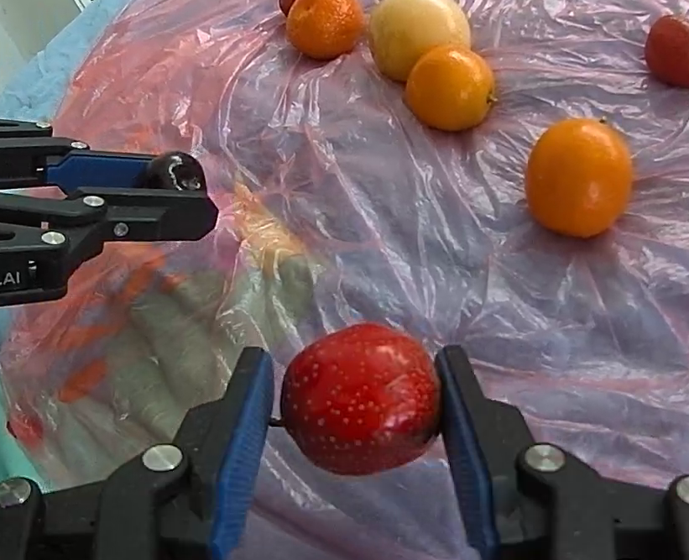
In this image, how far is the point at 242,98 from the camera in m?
0.264

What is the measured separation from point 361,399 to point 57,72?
0.495 metres

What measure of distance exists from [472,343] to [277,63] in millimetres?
203

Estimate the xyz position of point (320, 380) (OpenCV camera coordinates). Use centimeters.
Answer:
(-0.5, 2.0, 10.2)

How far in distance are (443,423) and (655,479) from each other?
0.226ft

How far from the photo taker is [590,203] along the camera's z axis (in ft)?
0.509

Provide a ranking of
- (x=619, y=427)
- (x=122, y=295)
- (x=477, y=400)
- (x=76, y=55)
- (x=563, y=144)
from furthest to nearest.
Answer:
(x=76, y=55), (x=122, y=295), (x=563, y=144), (x=619, y=427), (x=477, y=400)

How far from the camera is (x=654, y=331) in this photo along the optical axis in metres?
0.138

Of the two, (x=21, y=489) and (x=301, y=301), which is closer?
(x=21, y=489)

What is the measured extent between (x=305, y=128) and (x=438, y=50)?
0.073 metres

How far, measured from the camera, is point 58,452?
0.189m

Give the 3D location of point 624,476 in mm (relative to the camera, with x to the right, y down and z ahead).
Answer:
(76, 56, 119)

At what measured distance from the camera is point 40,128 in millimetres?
188

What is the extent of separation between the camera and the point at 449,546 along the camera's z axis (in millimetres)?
126

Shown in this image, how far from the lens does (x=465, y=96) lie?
0.658 feet

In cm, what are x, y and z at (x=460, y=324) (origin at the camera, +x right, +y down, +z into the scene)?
(3.8, 1.5, 16.6)

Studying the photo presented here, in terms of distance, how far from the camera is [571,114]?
0.192 metres

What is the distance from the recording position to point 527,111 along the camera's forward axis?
20.2cm

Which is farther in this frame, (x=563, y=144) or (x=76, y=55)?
(x=76, y=55)

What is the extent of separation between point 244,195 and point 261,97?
66 millimetres

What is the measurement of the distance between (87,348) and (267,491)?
0.374ft

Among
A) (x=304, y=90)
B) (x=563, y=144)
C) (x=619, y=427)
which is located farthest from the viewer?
(x=304, y=90)

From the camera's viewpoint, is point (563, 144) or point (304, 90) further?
point (304, 90)
